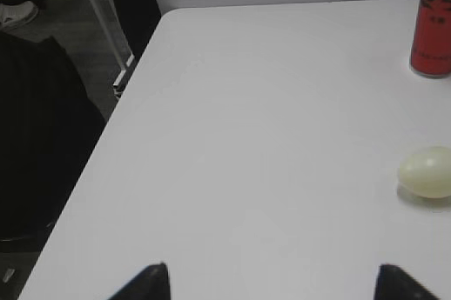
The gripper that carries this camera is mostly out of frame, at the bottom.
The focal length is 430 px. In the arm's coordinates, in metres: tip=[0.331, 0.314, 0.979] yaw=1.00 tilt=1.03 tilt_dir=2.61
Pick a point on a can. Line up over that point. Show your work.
Can: pixel (442, 29)
Where the gripper would land: below the picture
Offset right in the picture ≈ 0.173 m
Offset up in the picture ≈ 0.349 m
Picture right, in the arm's axes = (cos(yaw), sin(yaw)) = (cos(1.00), sin(1.00)) = (0.540, 0.841)
Picture up, in the arm's axes = (-sin(yaw), cos(yaw)) = (-0.841, 0.540)
Move = offset right × picture right + offset up × picture up = 0.173 × (0.540, 0.841) + 0.349 × (-0.841, 0.540) = (-0.200, 0.334) m
Target = tip + move = (0.331, 0.314) + (-0.200, 0.334) = (0.131, 0.648) m
Distance to move = √((-0.200)² + 0.334²) = 0.389 m
Lined up before the move (within 0.02 m)? 0.389 ≥ 0.02, so no
